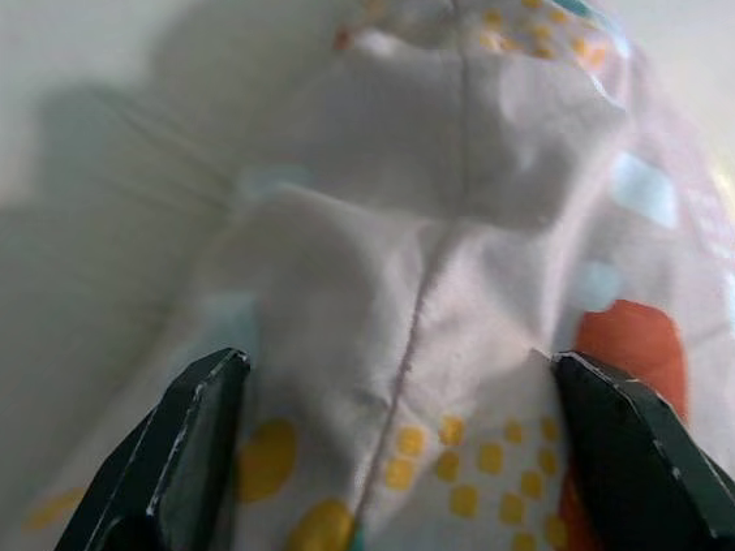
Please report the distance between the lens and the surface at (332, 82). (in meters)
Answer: roughly 0.169 m
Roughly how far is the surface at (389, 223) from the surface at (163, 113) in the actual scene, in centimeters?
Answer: roughly 15.0 cm
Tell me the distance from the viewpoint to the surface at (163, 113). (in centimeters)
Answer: roughly 22.1 cm
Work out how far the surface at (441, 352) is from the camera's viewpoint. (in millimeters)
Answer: roughly 97 mm
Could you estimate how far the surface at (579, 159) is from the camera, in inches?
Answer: roughly 5.0 in
